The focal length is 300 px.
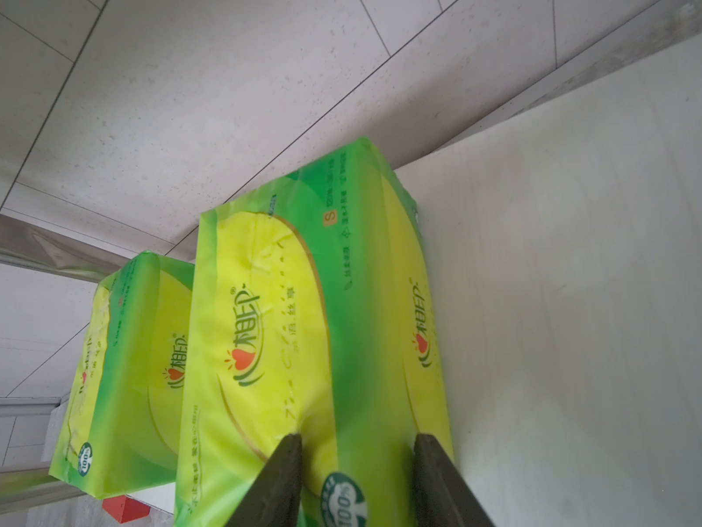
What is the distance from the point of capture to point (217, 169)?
0.855ft

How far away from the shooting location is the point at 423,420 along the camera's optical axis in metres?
0.09

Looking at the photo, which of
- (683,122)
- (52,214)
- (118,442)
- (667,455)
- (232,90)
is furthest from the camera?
(52,214)

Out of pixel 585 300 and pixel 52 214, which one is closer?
pixel 585 300

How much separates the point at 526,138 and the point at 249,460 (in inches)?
6.63

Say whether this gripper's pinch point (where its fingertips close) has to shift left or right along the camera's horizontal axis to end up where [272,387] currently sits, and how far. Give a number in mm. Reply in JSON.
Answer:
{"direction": "left", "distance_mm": 28}

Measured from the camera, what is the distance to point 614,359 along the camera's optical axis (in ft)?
0.32

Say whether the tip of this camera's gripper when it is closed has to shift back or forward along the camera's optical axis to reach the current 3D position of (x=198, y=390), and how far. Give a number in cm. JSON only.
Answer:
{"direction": "forward", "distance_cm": 2.4}

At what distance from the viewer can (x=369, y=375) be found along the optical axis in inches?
3.28

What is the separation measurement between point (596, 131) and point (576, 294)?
0.215 feet

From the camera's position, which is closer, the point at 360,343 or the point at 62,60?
the point at 360,343

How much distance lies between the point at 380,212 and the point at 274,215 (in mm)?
44

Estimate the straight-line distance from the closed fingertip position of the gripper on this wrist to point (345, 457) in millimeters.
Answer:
17

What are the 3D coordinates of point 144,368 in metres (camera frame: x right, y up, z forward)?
(-0.128, -0.061, 0.183)

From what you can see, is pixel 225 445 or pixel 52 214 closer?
pixel 225 445

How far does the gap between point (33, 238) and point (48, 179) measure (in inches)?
1.81

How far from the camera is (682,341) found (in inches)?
3.54

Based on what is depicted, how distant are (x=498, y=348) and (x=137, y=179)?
296 millimetres

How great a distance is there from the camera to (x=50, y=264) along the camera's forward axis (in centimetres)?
25.1

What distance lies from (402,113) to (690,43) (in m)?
0.16

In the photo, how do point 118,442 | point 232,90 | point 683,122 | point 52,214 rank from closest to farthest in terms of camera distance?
1. point 683,122
2. point 118,442
3. point 232,90
4. point 52,214

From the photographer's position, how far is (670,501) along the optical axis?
0.08 metres

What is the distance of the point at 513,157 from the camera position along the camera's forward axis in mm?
140

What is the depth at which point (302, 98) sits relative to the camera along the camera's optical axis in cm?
21.9

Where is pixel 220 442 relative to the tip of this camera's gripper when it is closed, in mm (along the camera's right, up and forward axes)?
(-49, -4, 10)

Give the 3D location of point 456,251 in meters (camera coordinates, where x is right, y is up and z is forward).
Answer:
(0.051, 0.005, 0.143)

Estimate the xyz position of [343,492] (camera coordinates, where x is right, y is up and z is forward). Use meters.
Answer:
(-0.002, -0.056, 0.074)
